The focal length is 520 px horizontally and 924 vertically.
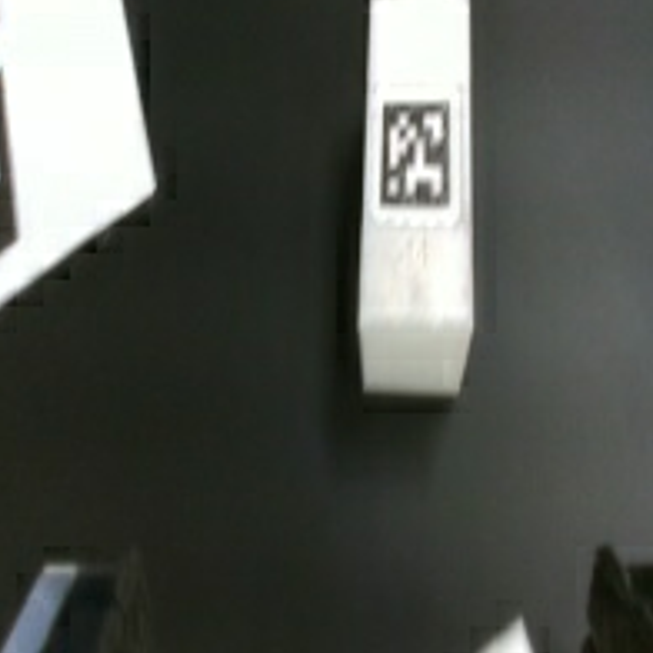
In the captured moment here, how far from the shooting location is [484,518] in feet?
0.51

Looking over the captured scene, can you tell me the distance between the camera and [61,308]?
189 millimetres

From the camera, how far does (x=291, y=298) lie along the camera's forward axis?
18.0 cm

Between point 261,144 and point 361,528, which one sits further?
point 261,144

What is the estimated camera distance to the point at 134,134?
20.2 cm

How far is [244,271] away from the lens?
184 mm

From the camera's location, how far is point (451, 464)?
0.16m

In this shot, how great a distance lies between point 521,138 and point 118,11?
0.16 m

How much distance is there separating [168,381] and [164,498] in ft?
0.07

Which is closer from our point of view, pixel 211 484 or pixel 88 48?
pixel 211 484

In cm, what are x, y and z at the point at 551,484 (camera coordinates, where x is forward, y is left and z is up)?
(15.4, -6.7, -2.6)

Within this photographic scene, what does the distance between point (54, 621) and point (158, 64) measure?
0.525ft

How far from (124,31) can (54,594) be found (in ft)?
0.55

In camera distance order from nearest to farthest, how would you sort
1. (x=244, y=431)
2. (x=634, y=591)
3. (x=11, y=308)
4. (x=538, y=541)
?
1. (x=634, y=591)
2. (x=538, y=541)
3. (x=244, y=431)
4. (x=11, y=308)

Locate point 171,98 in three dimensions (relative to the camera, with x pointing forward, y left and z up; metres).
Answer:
(0.204, 0.059, 0.049)

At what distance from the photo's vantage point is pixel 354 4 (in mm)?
204

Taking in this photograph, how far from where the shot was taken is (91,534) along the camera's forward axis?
0.557 feet

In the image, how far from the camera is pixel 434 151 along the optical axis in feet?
0.49

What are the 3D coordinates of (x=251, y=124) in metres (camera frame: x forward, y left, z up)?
(0.197, 0.028, 0.042)

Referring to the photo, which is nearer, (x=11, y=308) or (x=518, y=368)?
(x=518, y=368)

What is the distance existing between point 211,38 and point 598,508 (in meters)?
0.17

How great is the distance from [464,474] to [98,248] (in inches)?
5.33

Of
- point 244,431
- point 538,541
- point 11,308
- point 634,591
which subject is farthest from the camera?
point 11,308
